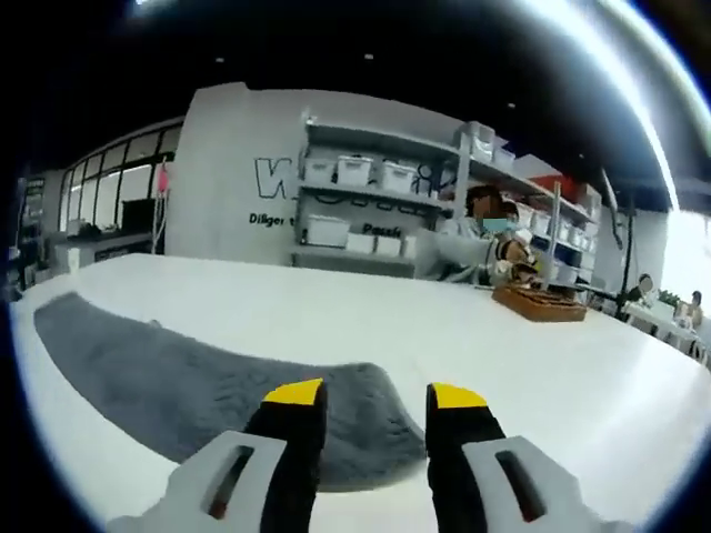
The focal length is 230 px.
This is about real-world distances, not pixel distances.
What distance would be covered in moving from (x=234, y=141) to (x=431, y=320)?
273.2cm

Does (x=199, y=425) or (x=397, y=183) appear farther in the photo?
(x=397, y=183)

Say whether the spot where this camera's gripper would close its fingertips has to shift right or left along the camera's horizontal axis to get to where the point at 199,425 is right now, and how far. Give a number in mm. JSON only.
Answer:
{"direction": "left", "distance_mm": 141}

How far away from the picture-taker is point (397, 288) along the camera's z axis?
58.9cm

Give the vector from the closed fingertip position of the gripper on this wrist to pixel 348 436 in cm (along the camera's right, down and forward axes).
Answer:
(-2.7, 6.8, 2.3)

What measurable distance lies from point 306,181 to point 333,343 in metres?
1.817

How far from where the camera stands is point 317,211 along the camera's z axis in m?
2.083

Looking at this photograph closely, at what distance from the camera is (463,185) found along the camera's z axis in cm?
190.9

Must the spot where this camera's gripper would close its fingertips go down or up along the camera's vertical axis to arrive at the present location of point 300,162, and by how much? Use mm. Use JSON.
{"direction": "up", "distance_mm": 1033}

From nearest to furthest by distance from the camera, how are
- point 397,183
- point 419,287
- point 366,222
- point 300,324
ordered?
point 300,324 < point 419,287 < point 397,183 < point 366,222

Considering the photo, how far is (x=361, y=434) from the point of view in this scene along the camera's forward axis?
156mm

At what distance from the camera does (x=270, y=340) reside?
268 millimetres

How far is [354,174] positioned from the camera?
5.899 feet

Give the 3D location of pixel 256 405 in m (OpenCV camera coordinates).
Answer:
(-0.095, 0.108, 0.159)

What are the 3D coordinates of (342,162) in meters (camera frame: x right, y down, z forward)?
(-0.214, -0.937, 1.757)

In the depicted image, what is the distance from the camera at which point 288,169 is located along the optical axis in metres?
2.235

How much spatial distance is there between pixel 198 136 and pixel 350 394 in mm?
3000

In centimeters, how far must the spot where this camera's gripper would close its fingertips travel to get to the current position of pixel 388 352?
17.9

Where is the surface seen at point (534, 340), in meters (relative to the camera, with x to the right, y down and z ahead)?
(0.357, 0.136, 0.401)

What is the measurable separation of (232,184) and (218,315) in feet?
8.188

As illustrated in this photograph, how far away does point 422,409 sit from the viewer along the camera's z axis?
0.671ft

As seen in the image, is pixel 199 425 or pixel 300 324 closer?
pixel 199 425

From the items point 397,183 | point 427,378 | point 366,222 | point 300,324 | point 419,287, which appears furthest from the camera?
point 366,222

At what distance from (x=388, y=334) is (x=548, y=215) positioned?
10.284ft

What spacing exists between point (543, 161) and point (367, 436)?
4449 millimetres

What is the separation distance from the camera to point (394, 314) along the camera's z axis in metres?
0.424

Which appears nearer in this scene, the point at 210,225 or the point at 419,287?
the point at 419,287
